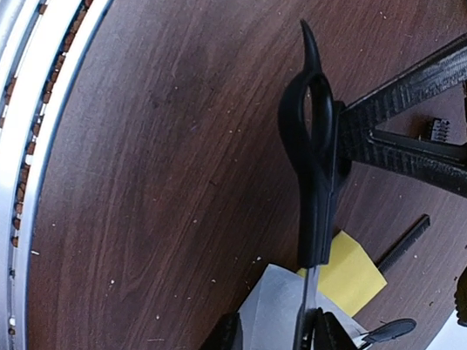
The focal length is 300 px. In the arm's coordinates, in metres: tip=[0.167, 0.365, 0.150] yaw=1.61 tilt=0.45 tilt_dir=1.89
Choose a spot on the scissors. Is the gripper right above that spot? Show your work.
Scissors: at (322, 171)
Going straight down, the gripper lands at: (198, 194)
Gap right in the image: about 0.023 m
Gap up in the image: about 0.049 m
Image right, in the arm's axes = (cos(yaw), sin(yaw)) = (cos(1.61), sin(1.61)) = (-0.039, 0.999)
Image up, in the arm's axes = (-sin(yaw), cos(yaw)) = (-0.999, -0.039)
Move = gap right * image right + gap up * image up = 0.023 * (-0.039, 0.999) + 0.049 * (-0.999, -0.039) = (-0.050, 0.021) m
New position = tip + move = (0.167, 0.365) + (-0.050, 0.021) = (0.117, 0.386) m
Distance to move = sqrt((-0.050)^2 + 0.021^2) = 0.054 m
Lined up (within 0.02 m)? 0.054 >= 0.02, so no
